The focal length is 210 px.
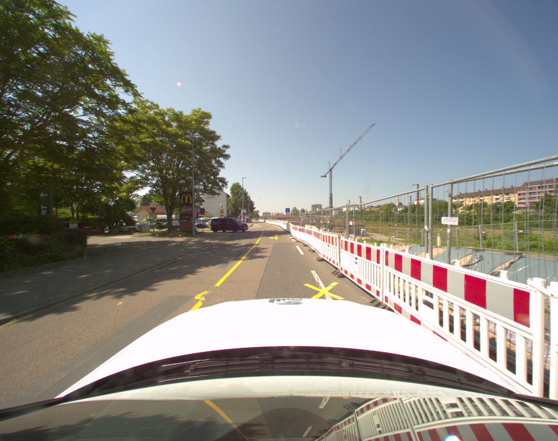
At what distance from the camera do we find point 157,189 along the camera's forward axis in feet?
66.9

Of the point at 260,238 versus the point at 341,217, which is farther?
the point at 260,238

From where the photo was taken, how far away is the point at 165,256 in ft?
31.9

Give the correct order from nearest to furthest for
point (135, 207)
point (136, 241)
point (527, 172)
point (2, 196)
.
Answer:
point (527, 172) → point (2, 196) → point (136, 241) → point (135, 207)

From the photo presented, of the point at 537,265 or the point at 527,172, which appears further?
the point at 537,265

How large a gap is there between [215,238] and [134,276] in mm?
12023

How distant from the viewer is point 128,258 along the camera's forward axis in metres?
8.97

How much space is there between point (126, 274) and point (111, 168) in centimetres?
681

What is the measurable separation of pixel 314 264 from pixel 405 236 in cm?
6110

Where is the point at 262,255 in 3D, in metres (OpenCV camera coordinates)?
(-0.90, 1.54, 9.05)

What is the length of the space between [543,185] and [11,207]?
642 inches

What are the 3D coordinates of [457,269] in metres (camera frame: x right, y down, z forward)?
(12.03, 3.42, 14.41)

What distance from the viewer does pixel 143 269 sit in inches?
280

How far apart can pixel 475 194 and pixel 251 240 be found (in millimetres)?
15048

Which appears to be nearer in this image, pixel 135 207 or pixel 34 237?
pixel 34 237

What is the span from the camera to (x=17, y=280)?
5.53 m

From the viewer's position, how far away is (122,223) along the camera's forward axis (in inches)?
1008

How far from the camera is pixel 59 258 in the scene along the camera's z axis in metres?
7.61

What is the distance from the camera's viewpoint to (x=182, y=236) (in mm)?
19432

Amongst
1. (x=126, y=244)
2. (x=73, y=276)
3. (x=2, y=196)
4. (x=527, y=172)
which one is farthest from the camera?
(x=126, y=244)

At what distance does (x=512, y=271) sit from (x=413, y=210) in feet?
39.4

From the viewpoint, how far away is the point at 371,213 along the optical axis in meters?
4.70

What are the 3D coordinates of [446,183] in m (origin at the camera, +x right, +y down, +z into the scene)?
(2.09, -0.46, 2.67)
